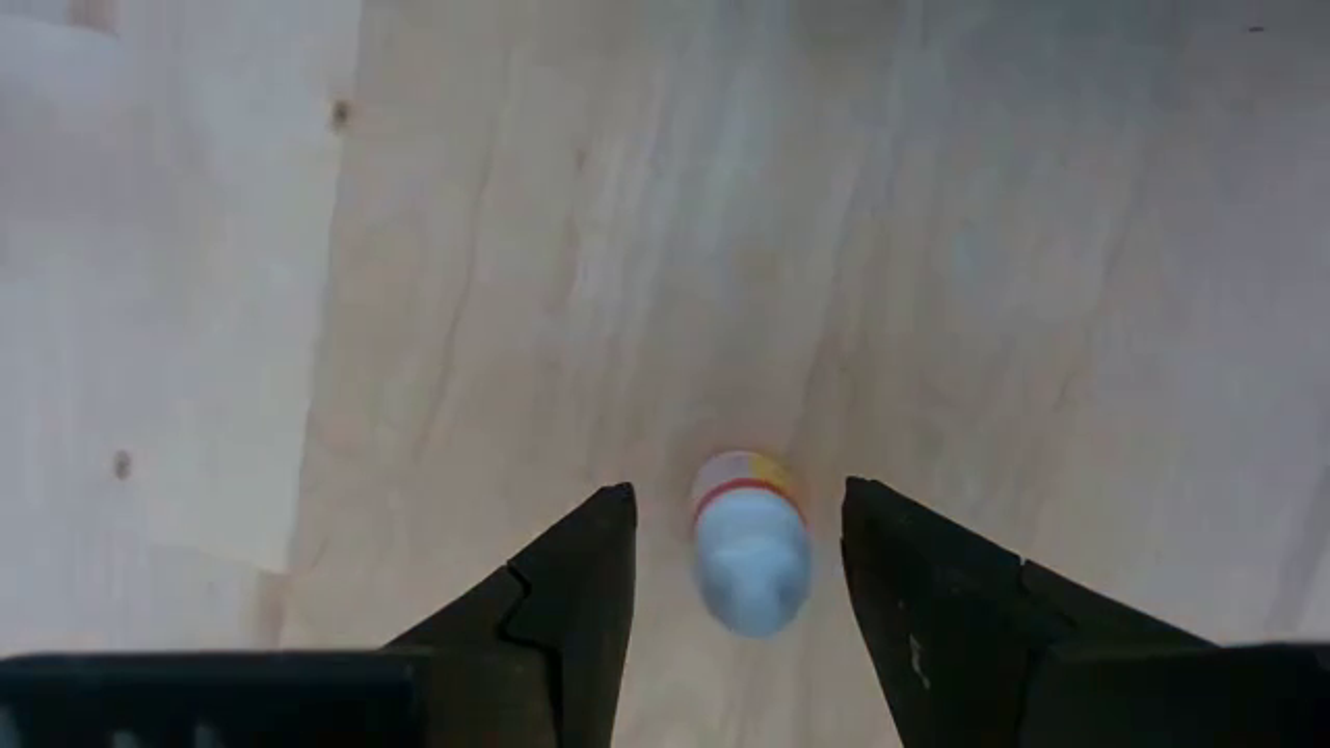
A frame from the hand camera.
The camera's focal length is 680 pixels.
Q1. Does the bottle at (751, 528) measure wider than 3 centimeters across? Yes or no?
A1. no

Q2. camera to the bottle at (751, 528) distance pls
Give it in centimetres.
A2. 10.3 centimeters

